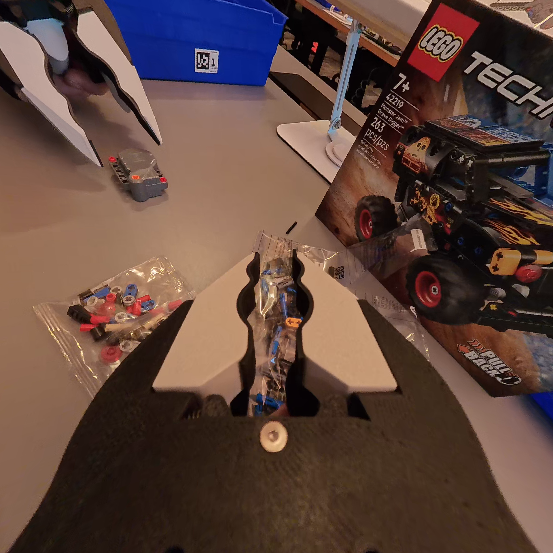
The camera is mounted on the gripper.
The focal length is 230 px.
What's the camera's distance to the surface at [215, 269] in centimeters? Just the number.
21.3
closer to camera: the surface at [289, 402] or the surface at [148, 371]?
surface at [148, 371]
Quick check: how far is the surface at [289, 402] from the surface at [324, 326] in centimeters? Just the number.
10.9
Range to the surface at [270, 308] in centimeters? Just the number.
20.5
Is the gap between the camera and the surface at [61, 170] smaller than 42 cm? Write 1 for yes and 0 for no.
1
